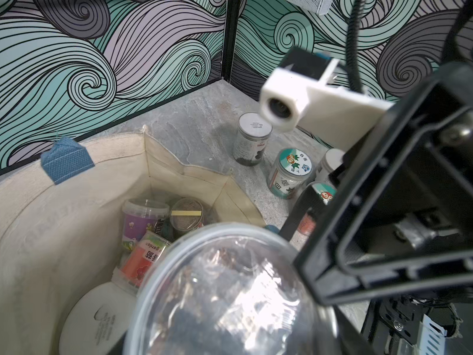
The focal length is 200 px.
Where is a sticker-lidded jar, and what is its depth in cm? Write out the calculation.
Position in the image: (253, 132)
Opposite edges: (236, 134), (265, 144)
Size in pixels = sqrt((265 - 236)^2 + (144 - 134)^2) = 31 px
Real size: about 7.5 cm
Distance from the camera = focal length * real size / size in pixels = 200 * 7.5 / 31 = 48.4 cm
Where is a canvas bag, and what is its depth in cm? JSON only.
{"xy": [38, 234], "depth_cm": 20.2}
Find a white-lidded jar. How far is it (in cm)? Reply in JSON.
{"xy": [330, 163], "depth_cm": 44.9}
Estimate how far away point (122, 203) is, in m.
0.303
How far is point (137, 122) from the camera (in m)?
0.565
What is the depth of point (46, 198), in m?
0.200
